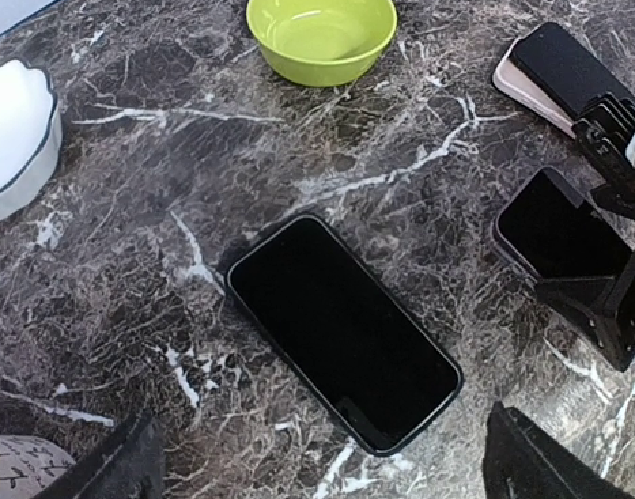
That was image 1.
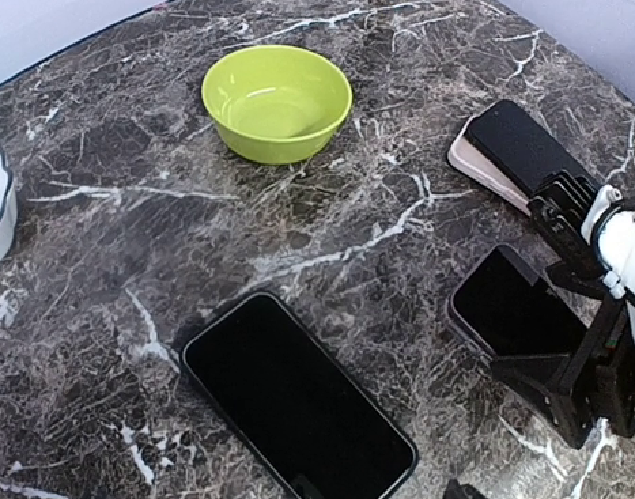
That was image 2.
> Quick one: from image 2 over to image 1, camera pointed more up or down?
down
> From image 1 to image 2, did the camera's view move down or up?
up
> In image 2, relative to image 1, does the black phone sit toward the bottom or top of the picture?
bottom
